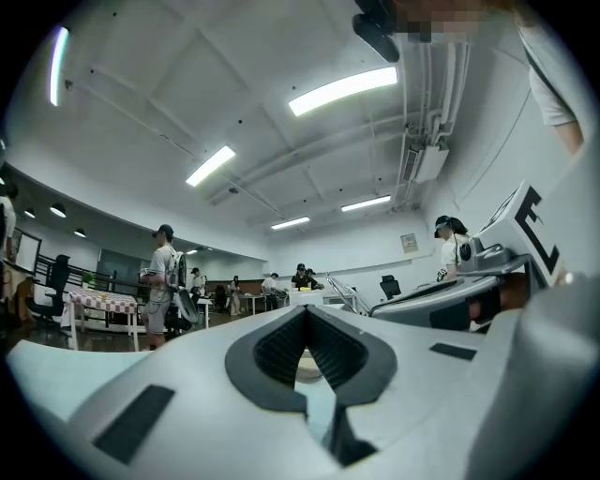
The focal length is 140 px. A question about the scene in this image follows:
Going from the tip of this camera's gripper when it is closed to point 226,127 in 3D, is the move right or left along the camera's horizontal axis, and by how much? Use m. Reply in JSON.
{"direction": "left", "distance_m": 1.252}

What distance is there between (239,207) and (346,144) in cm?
323.0

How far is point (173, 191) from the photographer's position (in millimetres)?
2482

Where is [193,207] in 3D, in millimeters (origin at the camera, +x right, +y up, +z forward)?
(-2641, 730, 2946)

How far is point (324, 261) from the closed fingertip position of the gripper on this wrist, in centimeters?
446.8

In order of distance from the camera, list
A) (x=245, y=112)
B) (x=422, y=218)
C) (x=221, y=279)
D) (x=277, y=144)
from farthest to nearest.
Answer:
(x=221, y=279) > (x=422, y=218) > (x=277, y=144) > (x=245, y=112)

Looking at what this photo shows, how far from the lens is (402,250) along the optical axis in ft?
11.760

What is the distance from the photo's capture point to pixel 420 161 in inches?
73.88

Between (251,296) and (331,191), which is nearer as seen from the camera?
(331,191)

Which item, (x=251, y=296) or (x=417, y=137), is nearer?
(x=417, y=137)

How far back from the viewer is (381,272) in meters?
3.724

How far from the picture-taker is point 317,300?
173.8 centimetres

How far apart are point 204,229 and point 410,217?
5.799m

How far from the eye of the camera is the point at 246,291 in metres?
5.190

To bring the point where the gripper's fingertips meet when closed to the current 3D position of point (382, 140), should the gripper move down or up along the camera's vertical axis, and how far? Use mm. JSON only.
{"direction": "up", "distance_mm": 1703}

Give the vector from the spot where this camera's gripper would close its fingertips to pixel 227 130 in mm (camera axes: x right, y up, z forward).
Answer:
(-1258, 1862, 1786)

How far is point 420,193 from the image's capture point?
315.0 cm

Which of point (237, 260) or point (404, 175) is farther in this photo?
point (237, 260)

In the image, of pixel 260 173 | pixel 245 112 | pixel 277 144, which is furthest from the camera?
pixel 260 173

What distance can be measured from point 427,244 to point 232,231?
580.1 centimetres

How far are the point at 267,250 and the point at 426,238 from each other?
17.618ft

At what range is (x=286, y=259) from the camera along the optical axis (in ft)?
16.480

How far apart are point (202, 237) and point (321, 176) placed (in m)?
3.210

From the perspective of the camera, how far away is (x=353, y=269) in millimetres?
4065

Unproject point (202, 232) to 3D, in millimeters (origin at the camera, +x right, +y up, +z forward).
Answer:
(-2462, 133, 3129)

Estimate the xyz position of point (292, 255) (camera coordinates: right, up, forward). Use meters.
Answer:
(-0.292, -0.642, 4.953)

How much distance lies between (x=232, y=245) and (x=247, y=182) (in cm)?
194.1
